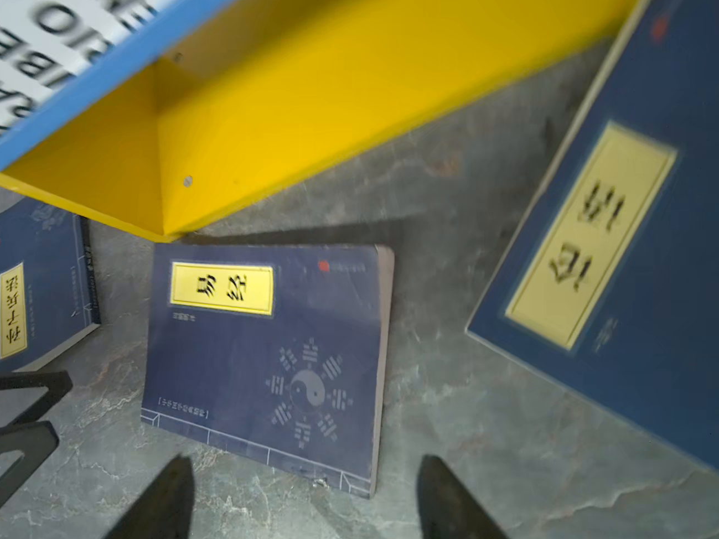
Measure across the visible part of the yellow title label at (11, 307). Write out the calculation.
Physical span ≈ 8.8 cm
Edges: (10, 269), (14, 353)
Span in the image = sqrt((14 - 10)^2 + (353 - 269)^2) = 84 px
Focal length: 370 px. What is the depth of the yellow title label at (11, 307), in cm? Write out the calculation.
Distance from the camera = focal length * physical span / span in the image = 370 * 8.8 / 84 = 38.8 cm
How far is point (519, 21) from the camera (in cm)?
21.4
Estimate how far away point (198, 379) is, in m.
0.27
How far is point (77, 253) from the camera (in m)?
0.37
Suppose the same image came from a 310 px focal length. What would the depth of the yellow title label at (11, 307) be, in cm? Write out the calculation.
Distance from the camera = focal length * physical span / span in the image = 310 * 8.8 / 84 = 32.5 cm
